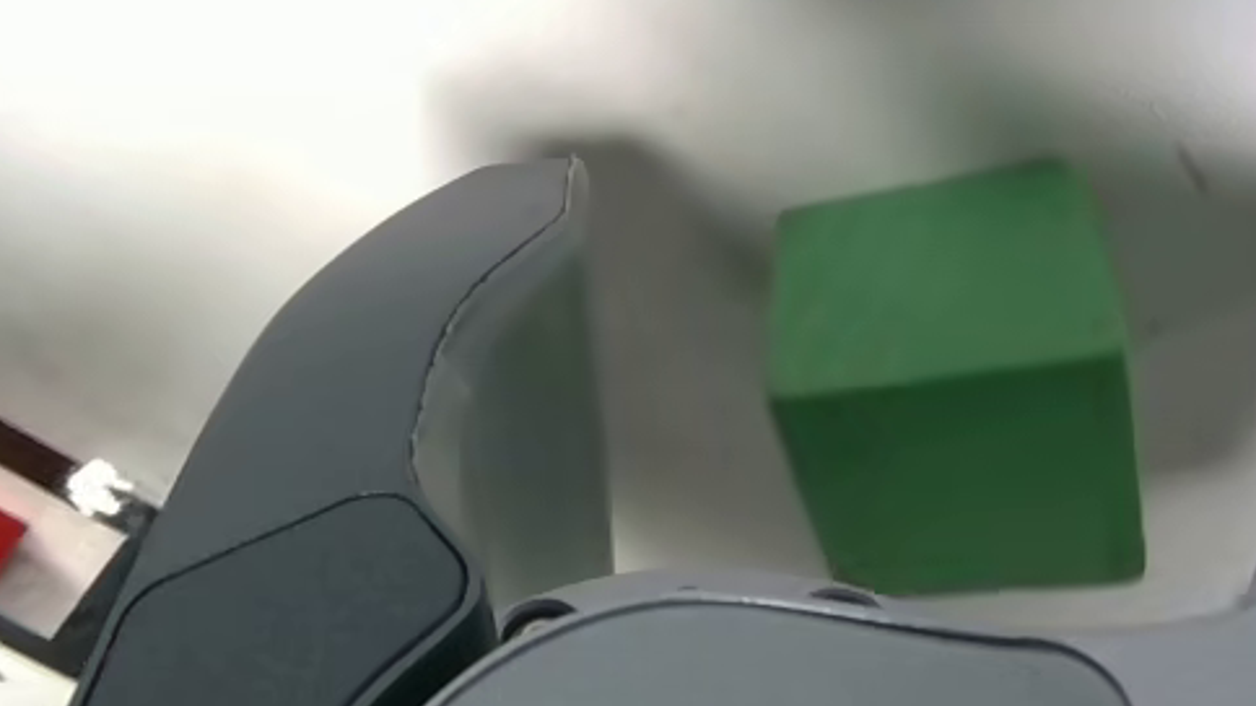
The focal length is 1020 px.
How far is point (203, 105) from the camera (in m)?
0.159
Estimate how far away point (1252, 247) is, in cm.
13.9
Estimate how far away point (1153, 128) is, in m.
0.131
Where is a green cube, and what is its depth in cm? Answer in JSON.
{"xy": [951, 393], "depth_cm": 11.4}
